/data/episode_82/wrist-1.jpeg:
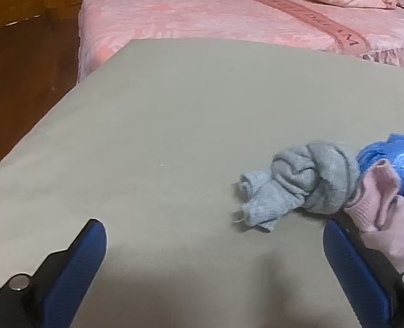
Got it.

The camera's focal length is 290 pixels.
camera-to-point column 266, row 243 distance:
7 inches
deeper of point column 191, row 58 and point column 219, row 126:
point column 191, row 58
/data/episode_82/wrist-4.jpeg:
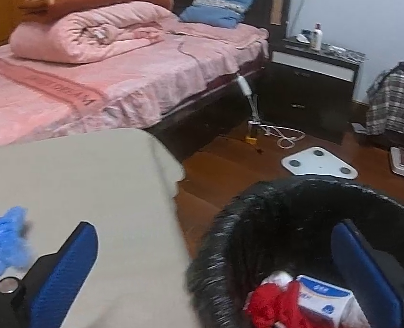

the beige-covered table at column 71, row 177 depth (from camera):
17 inches
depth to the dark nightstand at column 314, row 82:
55 inches
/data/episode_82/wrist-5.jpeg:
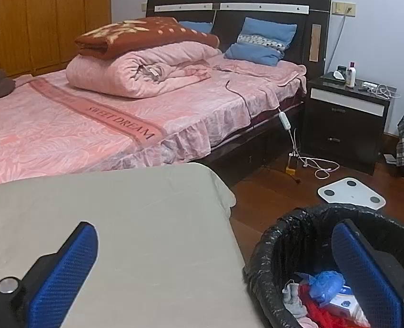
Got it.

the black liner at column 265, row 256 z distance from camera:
16 inches
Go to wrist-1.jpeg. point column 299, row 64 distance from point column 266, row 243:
11 inches
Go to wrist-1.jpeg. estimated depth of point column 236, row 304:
6 inches
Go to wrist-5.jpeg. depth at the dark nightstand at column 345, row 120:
59 inches
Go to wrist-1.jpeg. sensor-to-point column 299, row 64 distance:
14 inches
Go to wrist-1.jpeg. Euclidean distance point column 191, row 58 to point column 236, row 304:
12 inches
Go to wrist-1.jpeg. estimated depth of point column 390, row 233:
5 inches
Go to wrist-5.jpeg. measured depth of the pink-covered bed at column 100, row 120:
44 inches
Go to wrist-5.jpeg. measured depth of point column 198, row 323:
14 inches
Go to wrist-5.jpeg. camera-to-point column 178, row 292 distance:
15 inches
